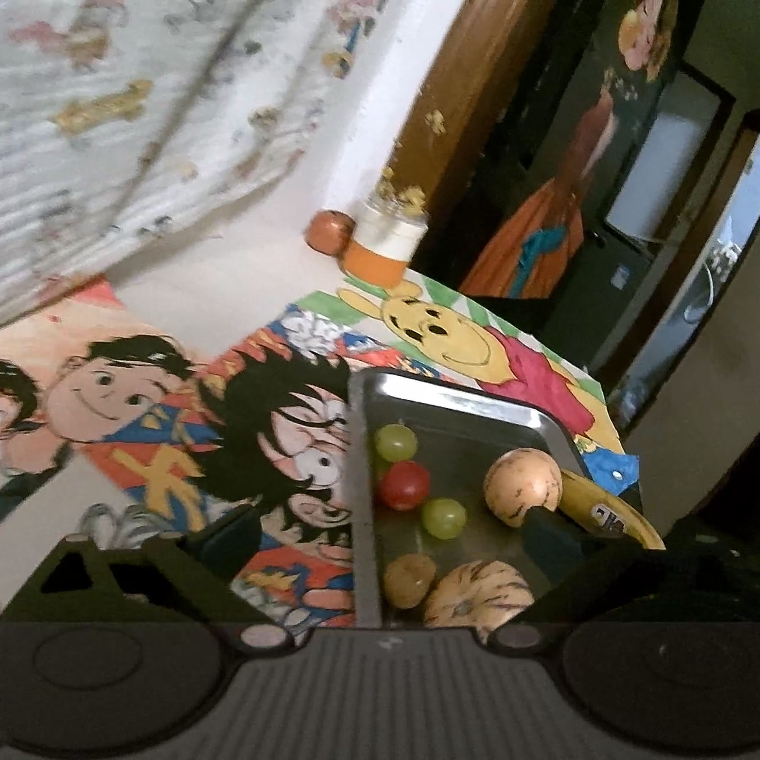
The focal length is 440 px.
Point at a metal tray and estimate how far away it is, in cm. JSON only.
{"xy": [463, 428], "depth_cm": 35.2}
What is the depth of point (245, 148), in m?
0.320
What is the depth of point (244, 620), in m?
0.063
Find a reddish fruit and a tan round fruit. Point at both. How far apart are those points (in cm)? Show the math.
Reddish fruit: pixel (404, 484), depth: about 25.0 cm
Tan round fruit: pixel (525, 479), depth: about 26.2 cm
Difference across the image: about 7.6 cm
Depth difference = 26.2 - 25.0 = 1.2 cm
Distance = sqrt(difference across the image^2 + depth difference^2) = sqrt(7.6^2 + 1.2^2) = 7.7 cm
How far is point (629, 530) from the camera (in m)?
0.246
